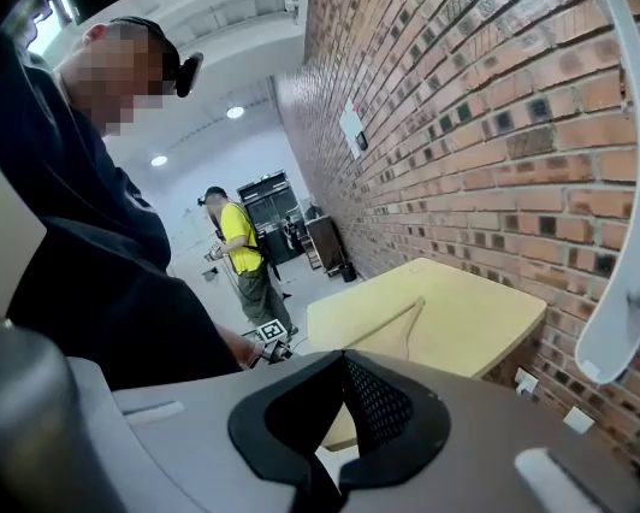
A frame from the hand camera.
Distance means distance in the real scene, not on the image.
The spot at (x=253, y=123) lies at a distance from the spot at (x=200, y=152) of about 5.5ft.
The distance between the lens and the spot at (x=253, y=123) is 14.0ft.
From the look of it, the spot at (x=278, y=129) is 14.2ft from the camera.
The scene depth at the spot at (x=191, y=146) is 14.1ft.
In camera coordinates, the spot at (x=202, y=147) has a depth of 14.2ft.
